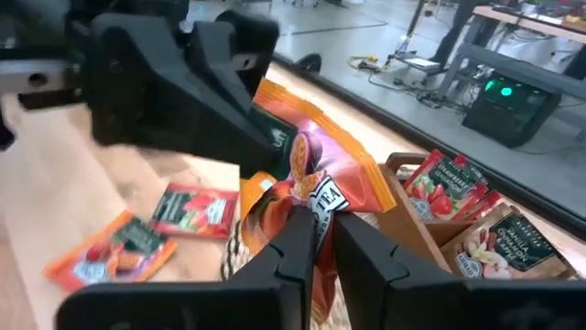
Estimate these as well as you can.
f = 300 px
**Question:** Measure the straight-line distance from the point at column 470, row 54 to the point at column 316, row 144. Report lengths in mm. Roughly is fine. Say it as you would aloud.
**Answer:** Three thousand twenty-four millimetres

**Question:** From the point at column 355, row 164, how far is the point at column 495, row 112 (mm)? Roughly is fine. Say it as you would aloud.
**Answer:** Two thousand eight hundred eighteen millimetres

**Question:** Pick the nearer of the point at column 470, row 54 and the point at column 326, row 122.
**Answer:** The point at column 326, row 122

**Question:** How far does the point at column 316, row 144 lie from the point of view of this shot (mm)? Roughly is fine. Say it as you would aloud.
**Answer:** One hundred eleven millimetres

